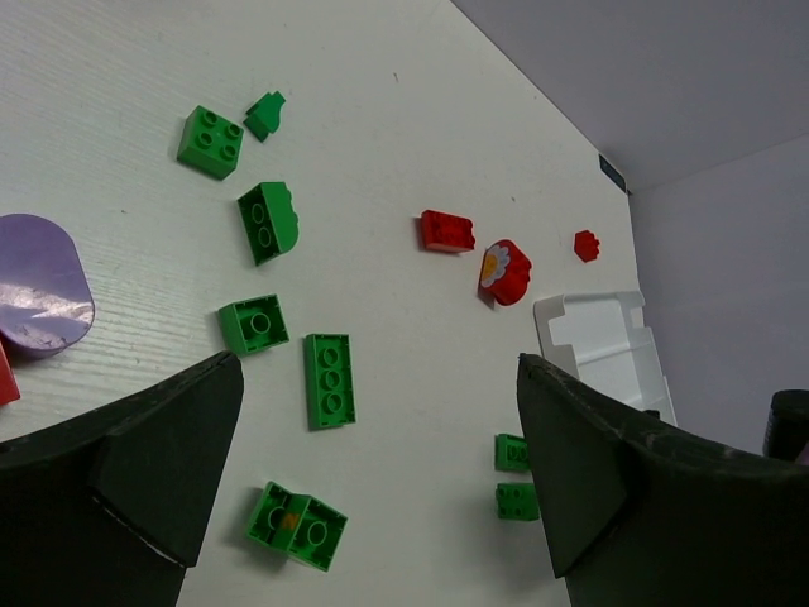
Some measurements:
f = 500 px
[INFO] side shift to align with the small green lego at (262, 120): Left 8.8 centimetres
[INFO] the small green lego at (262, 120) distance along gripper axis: 23.5 centimetres
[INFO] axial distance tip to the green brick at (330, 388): 9.3 centimetres
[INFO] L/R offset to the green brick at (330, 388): Left 4.0 centimetres
